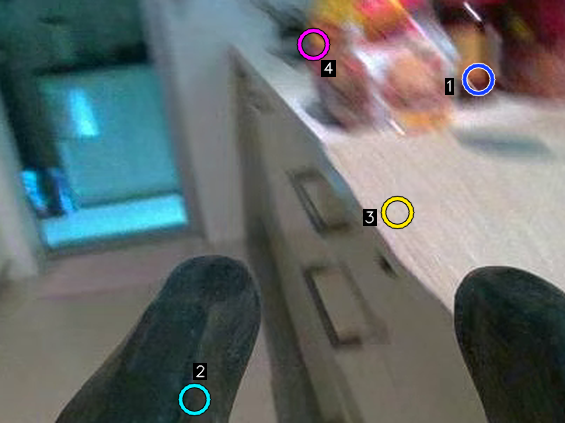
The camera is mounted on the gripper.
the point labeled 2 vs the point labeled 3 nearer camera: point labeled 2
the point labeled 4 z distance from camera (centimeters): 56
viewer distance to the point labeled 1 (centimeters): 55
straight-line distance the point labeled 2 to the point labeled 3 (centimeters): 28
